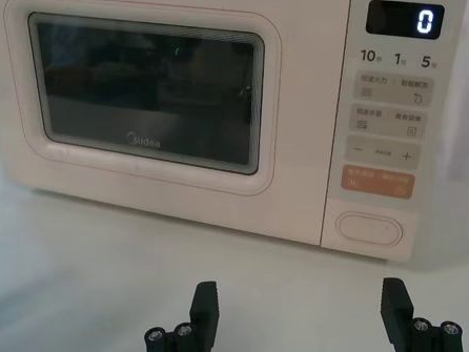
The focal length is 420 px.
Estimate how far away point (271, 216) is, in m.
0.383
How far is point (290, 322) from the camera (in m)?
0.314
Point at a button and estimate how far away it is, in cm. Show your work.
Position in the image: (371, 228)
Opposite edges: (336, 223), (402, 233)
Size in the image = √((402 - 336)² + (233 - 223)²) = 67 px
Actual size ≈ 5.7 cm
Depth = focal length × actual size / size in the image = 420 × 5.7 / 67 = 35.7 cm
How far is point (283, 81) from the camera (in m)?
0.334
